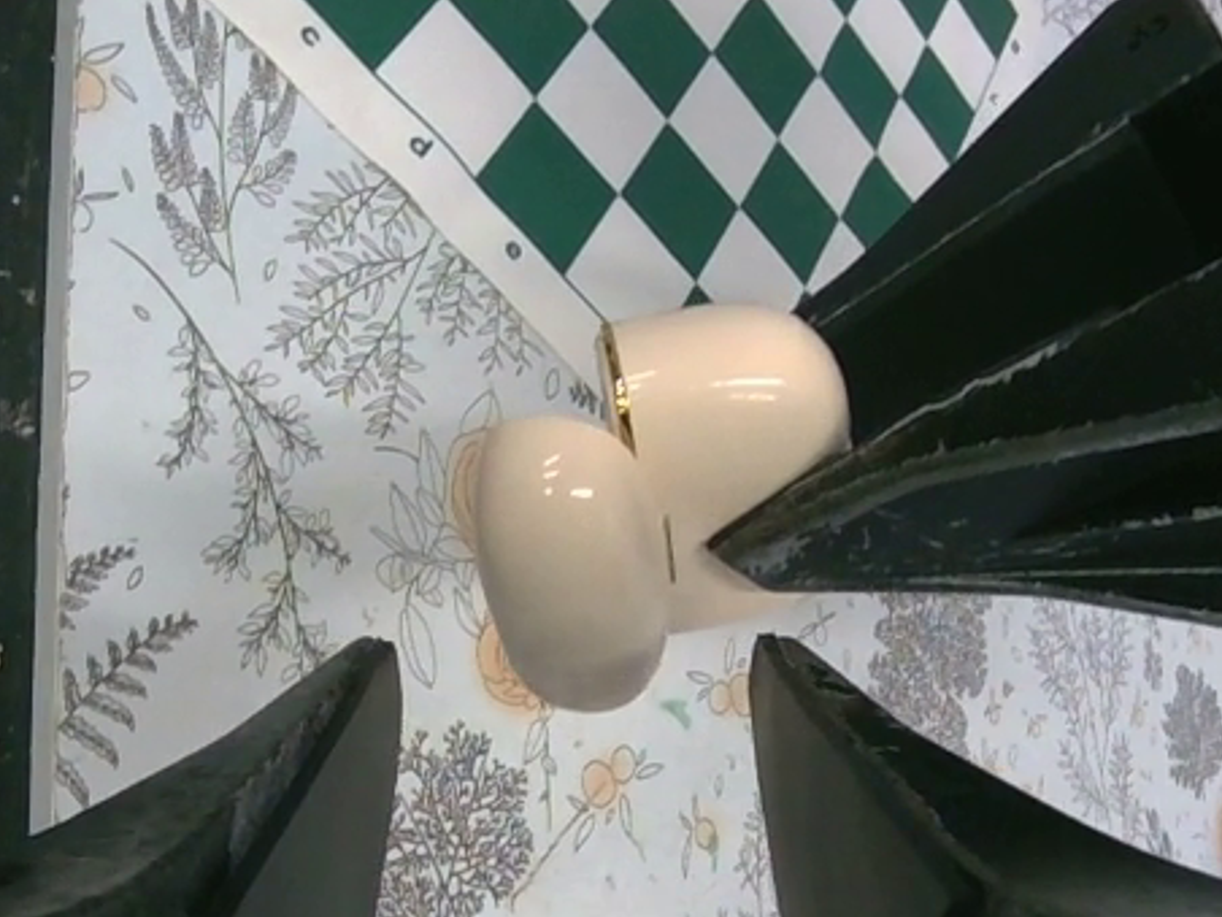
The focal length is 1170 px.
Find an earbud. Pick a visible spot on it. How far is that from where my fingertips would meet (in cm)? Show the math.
Where the fingertips would meet: at (572, 663), depth ~ 14.9 cm
Earbud: at (604, 504), depth ~ 14.2 cm
Ahead = object depth - fingertip depth = 14.2 - 14.9 = -0.7 cm
Right of the fingertips ~ 0.4 cm
Down from the fingertips ~ -2.0 cm
Straight-line distance = sqrt(ahead**2 + right**2 + down**2) = sqrt((-0.7)**2 + 0.4**2 + (-2.0)**2) = 2.2 cm
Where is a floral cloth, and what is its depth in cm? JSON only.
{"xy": [301, 355], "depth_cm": 27.8}
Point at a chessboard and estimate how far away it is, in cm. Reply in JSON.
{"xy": [650, 52], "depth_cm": 36.6}
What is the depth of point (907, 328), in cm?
16.0
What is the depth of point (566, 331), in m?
0.329
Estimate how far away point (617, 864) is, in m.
0.315
